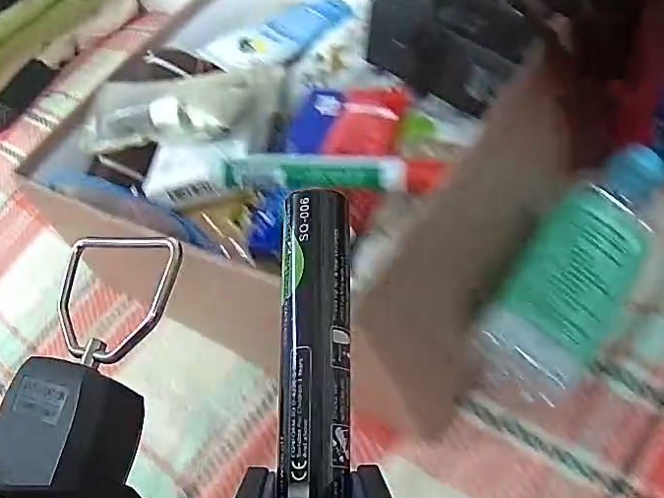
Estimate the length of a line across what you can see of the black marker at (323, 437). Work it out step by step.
True size ≈ 1.3 cm
Edge pixels: (279, 437), (349, 437)
Apparent size = 349 − 279 = 70 px
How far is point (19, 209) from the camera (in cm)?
67.7
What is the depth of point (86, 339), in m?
0.521
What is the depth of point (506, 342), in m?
0.315
